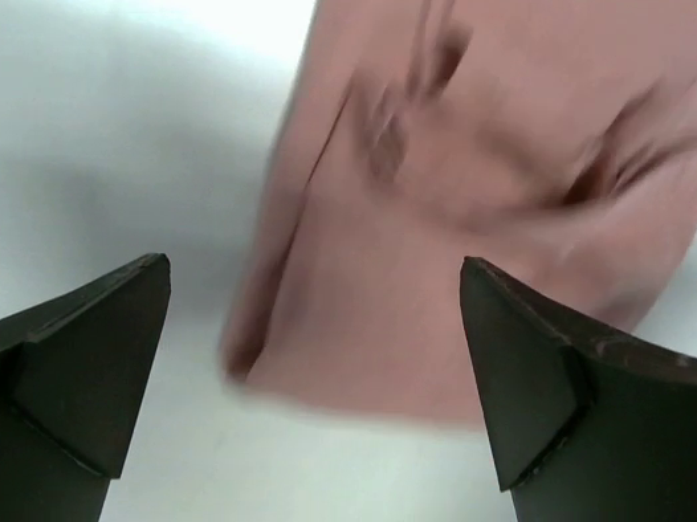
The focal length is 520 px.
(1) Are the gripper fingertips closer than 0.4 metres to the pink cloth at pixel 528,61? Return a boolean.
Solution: true
